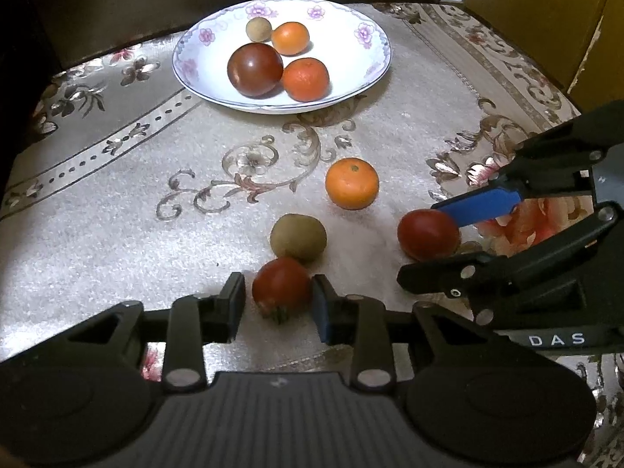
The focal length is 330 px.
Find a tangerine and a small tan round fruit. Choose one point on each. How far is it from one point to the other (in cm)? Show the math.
Tangerine: pixel (351, 179), depth ≈ 17.8 cm
Small tan round fruit: pixel (297, 236), depth ≈ 16.3 cm
Offset in the image plane ≈ 4.3 cm
Depth offset = 17.8 − 16.3 = 1.5 cm
Total distance = √(offset in the image plane² + depth offset²) = √(4.3² + 1.5²) = 4.6 cm
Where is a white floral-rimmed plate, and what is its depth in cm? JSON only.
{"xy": [353, 47], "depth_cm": 26.3}
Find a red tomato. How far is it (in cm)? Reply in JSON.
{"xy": [428, 234], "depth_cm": 15.3}
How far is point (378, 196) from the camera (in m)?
0.196
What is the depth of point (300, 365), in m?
0.145
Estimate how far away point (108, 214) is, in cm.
19.6
